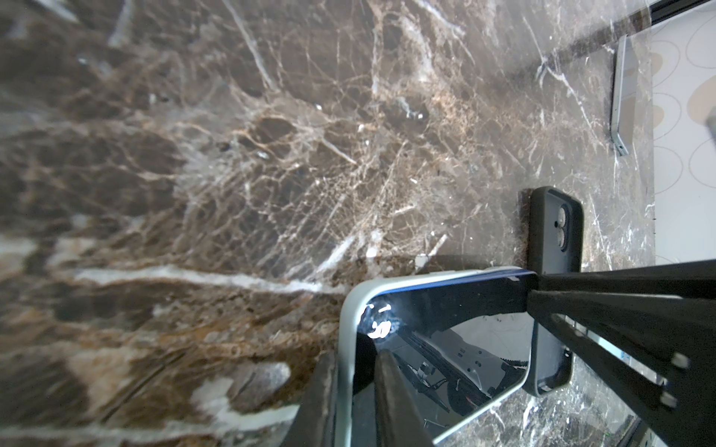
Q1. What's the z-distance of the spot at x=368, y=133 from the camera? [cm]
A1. ~11.2 cm

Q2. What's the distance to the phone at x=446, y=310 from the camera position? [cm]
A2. ~12.0 cm

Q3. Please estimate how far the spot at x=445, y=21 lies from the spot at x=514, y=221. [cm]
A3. ~13.1 cm

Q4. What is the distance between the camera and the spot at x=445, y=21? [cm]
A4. ~14.4 cm

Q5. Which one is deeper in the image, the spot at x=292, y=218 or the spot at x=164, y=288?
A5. the spot at x=292, y=218

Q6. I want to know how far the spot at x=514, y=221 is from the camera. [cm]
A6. ~18.4 cm

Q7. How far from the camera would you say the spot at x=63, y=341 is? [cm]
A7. ~6.1 cm

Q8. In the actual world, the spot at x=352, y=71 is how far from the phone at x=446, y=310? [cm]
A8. ~11.0 cm

